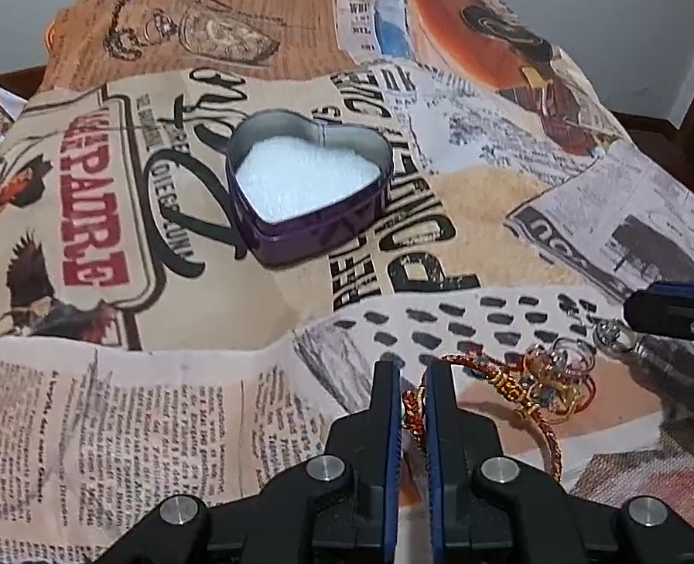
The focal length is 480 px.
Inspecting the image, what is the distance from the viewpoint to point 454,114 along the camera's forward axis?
1.226 ft

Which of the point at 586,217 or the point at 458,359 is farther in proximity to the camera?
the point at 586,217

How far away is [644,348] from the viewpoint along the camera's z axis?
0.644 feet

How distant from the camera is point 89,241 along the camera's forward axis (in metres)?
0.25

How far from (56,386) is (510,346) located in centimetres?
20.3

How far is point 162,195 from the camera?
288 millimetres

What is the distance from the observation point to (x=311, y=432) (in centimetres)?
16.5

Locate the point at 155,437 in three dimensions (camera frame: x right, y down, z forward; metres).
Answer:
(-0.079, 0.063, 0.176)

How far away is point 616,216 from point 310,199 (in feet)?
0.76

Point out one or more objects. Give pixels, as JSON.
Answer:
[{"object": "cord bracelet", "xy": [411, 416]}]

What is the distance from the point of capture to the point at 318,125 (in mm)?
297

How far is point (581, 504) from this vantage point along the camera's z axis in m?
0.07

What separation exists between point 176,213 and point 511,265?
0.658 feet

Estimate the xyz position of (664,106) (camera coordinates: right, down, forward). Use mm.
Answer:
(1492, -836, 1781)

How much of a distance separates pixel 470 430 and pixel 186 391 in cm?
14.3

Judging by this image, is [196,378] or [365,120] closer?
[196,378]

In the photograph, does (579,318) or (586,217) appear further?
(586,217)

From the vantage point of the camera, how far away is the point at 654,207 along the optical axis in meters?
0.33
